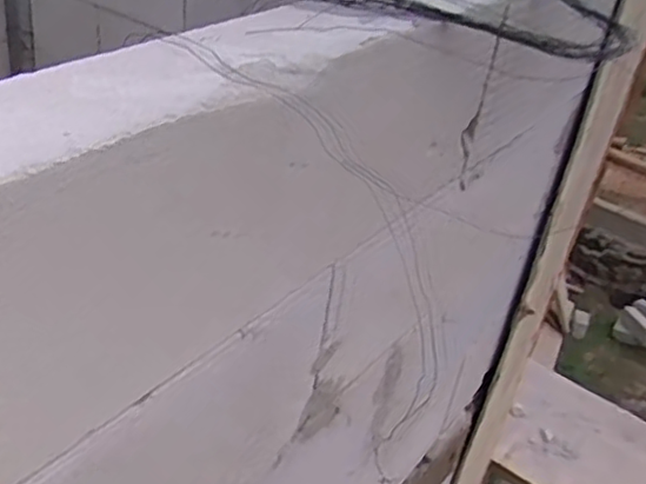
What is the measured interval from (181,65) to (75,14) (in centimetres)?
130.0

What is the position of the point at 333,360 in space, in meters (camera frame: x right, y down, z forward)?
(0.010, 0.120, 0.736)

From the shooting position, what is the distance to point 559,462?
5.813 feet

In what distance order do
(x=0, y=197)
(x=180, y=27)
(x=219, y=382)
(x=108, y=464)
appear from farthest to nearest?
(x=180, y=27) > (x=219, y=382) > (x=108, y=464) > (x=0, y=197)

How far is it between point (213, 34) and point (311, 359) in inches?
13.01

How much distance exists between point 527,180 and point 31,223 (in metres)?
0.851

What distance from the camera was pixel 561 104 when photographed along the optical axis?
0.911m

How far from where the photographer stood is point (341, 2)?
0.556 metres

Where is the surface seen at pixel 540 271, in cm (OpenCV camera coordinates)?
(38.2, 5.1, 129.6)

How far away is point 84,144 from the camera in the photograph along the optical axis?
34.0 cm

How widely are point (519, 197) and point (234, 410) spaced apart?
0.661 m

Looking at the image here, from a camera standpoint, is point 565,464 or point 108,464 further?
point 565,464

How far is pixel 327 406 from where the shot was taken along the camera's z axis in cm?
75.3

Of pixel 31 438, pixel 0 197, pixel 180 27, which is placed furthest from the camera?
pixel 180 27

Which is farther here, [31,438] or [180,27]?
[180,27]

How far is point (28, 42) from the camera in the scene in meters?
1.721

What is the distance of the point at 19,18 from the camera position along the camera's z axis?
168.6 centimetres

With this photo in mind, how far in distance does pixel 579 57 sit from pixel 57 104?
46.0cm

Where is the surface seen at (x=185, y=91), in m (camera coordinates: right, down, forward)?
(-0.080, -0.087, 0.409)

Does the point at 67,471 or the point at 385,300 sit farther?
the point at 385,300

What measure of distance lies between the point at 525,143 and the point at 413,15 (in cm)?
44.8

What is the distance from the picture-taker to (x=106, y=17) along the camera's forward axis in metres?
1.528

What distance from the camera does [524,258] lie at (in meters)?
1.221
